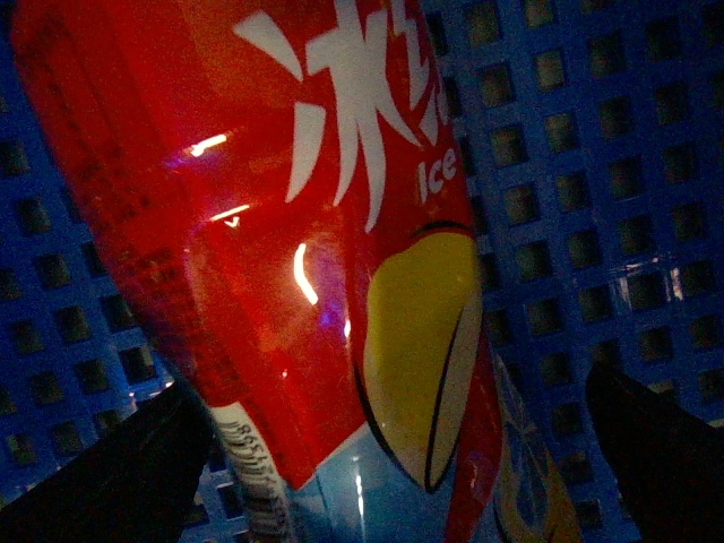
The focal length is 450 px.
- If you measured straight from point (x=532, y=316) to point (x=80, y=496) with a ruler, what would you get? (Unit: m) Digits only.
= 0.10
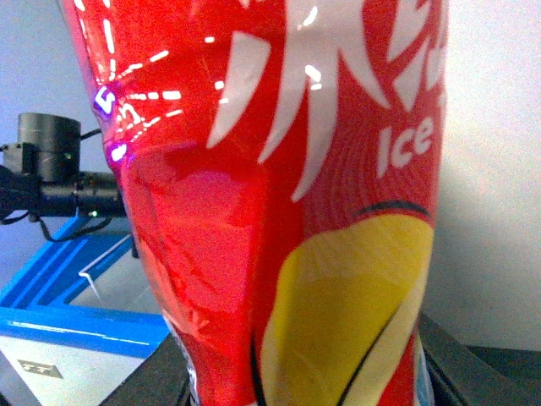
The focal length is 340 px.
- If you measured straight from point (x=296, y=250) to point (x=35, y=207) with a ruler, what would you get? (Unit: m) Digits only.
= 0.38
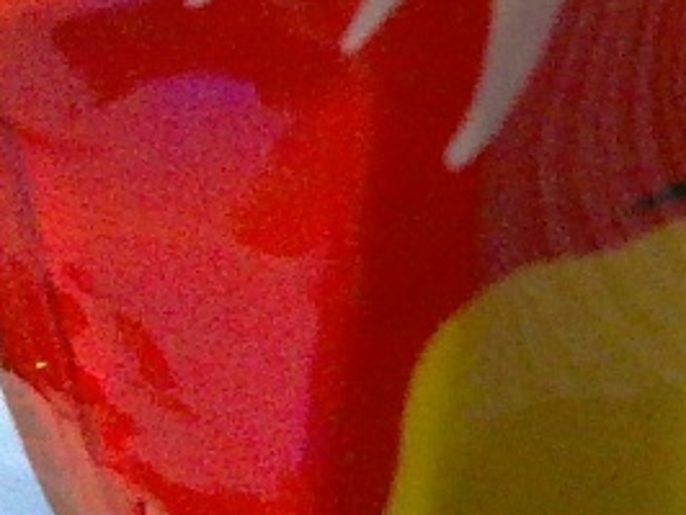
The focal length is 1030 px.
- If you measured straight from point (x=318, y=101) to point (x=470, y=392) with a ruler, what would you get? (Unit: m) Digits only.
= 0.02
